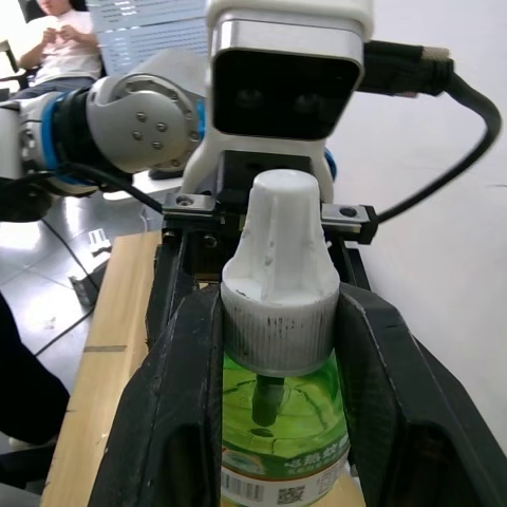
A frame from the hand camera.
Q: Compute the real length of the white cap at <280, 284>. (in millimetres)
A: 46 mm
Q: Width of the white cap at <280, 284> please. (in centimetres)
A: 2.5 cm
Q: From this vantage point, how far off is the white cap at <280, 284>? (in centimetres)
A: 8.6 cm
